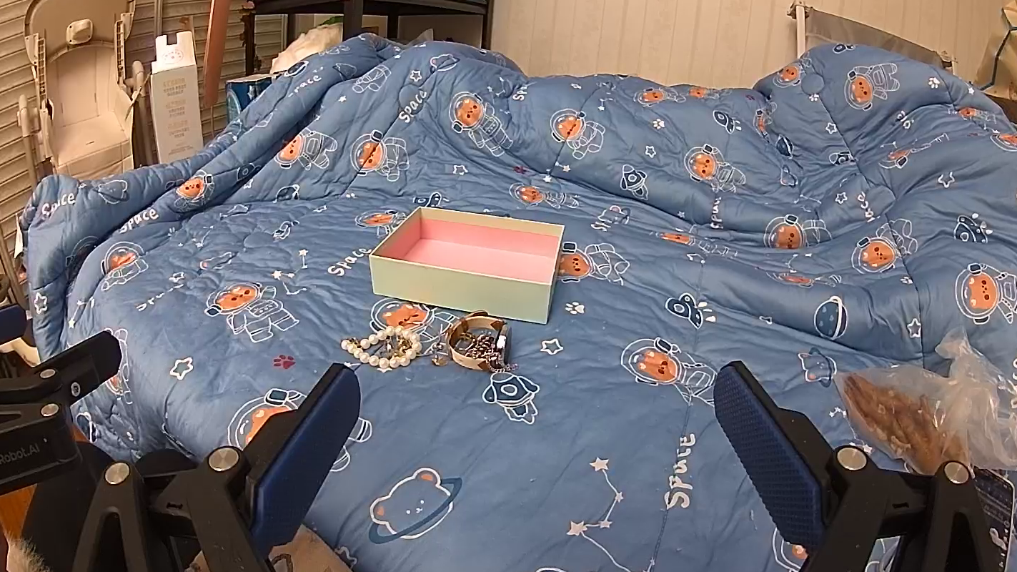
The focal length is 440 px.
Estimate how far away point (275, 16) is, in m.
1.716
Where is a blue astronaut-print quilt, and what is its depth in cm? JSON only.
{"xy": [564, 520], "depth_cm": 24.5}
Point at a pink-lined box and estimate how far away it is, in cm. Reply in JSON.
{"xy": [433, 243], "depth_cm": 59.7}
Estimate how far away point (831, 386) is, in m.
0.361
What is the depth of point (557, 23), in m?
1.532
